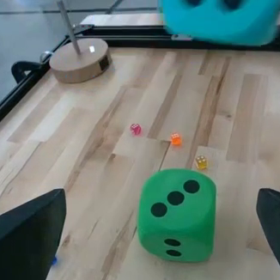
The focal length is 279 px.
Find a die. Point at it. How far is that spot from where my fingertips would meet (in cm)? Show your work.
Where the fingertips would meet: at (164, 198), depth ≈ 11.0 cm
Die: at (178, 216), depth ≈ 27.3 cm
Ahead = object depth - fingertip depth = 27.3 - 11.0 = 16.3 cm
Right of the fingertips ≈ 2.9 cm
Down from the fingertips ≈ 4.5 cm
Straight-line distance = √(ahead² + right² + down²) = √(16.3² + 2.9² + 4.5²) = 17.2 cm
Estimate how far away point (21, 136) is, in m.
0.527
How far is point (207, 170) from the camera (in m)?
0.398
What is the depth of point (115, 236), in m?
0.356
